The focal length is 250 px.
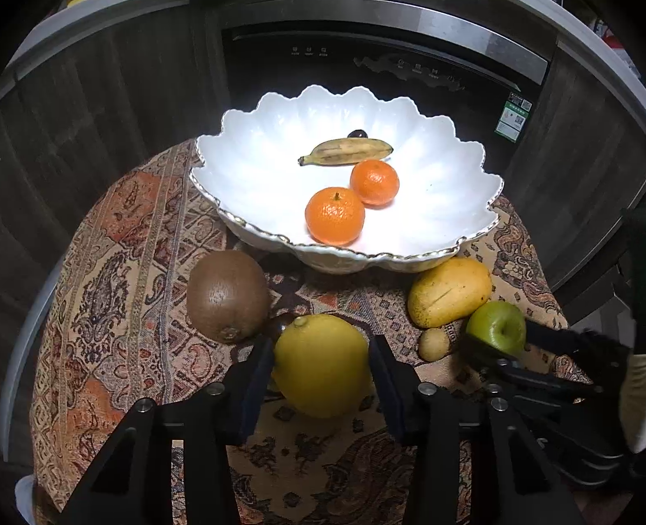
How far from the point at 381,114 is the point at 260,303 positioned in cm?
28.6

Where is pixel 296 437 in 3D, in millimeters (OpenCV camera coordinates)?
(-16, 109, 130)

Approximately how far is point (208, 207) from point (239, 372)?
0.206m

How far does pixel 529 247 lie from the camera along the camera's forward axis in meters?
0.228

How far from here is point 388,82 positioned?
341 mm

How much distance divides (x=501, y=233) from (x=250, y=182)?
27.8 centimetres

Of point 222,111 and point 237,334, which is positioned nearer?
point 237,334

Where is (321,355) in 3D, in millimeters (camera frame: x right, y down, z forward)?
(-1, 42, 110)

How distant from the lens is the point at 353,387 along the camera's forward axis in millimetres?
114

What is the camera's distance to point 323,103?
0.287 meters

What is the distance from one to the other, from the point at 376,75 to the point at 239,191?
0.325 meters

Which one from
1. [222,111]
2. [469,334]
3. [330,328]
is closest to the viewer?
[330,328]

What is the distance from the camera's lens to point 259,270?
0.161 metres

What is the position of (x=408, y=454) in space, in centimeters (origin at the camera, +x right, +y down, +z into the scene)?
(5.6, 12.3, 12.2)

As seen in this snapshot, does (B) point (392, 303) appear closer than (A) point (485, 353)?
No

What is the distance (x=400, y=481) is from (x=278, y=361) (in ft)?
0.381

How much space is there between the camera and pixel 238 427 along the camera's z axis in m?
0.061

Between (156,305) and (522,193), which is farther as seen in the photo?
(522,193)

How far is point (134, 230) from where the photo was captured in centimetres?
22.2

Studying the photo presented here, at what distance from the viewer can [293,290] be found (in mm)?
192

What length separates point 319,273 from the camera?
20.1 centimetres

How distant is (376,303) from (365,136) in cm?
20.6

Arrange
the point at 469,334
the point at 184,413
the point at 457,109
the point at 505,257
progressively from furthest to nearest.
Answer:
1. the point at 457,109
2. the point at 505,257
3. the point at 469,334
4. the point at 184,413
